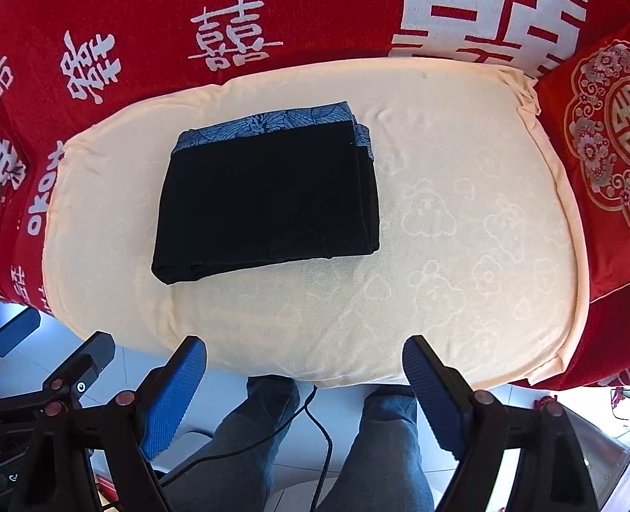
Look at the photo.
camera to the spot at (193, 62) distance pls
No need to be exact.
roughly 41cm

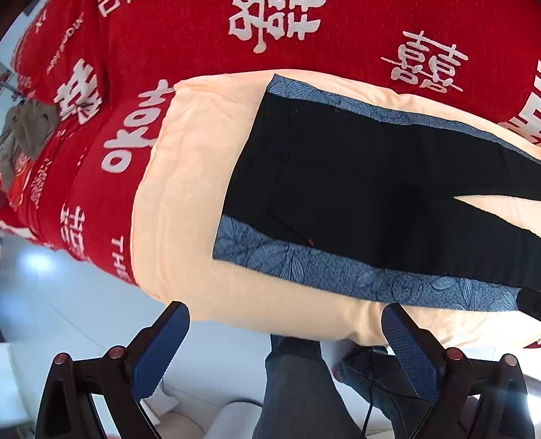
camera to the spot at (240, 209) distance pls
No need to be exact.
roughly 33cm

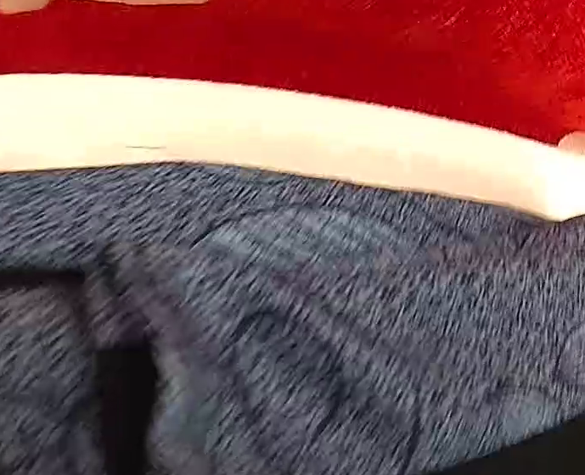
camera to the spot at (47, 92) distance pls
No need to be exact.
roughly 17cm

